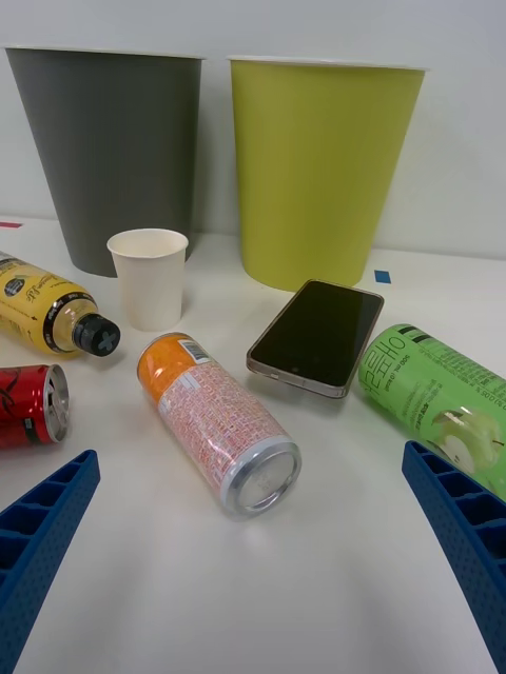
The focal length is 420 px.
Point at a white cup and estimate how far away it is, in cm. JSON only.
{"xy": [150, 272], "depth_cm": 35.7}
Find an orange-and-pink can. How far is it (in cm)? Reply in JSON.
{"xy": [245, 455], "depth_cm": 22.0}
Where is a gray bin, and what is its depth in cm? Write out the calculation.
Location: (105, 145)
Edges: (93, 272), (104, 52)
Size in the image = √((104 − 93)² + (272 − 52)²) = 220 px
Real size ≈ 23.1 cm
Distance = focal length × real size ÷ size in the image = 420 × 23.1 ÷ 220 = 44.1 cm
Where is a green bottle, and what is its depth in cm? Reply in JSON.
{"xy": [453, 405], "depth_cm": 25.5}
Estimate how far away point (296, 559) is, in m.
0.223
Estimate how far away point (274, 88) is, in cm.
36.5
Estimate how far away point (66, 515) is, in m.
0.115
